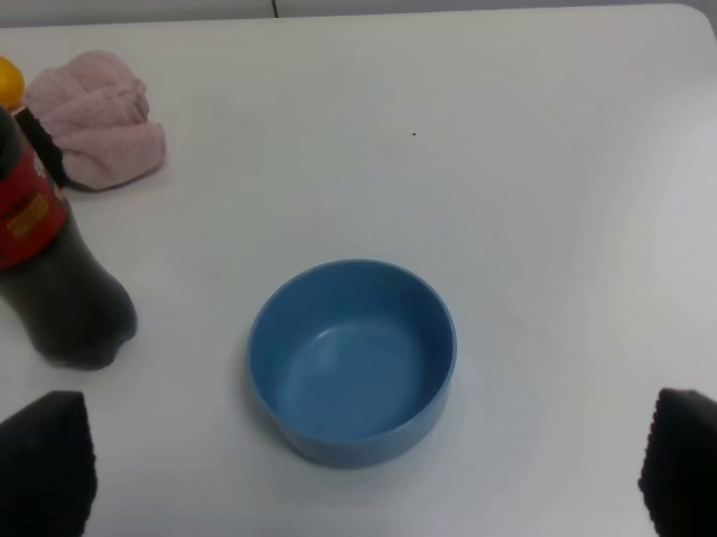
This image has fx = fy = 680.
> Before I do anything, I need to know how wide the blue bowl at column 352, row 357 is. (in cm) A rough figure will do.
Roughly 11 cm
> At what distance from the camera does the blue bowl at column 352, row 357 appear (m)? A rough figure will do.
Roughly 0.41 m
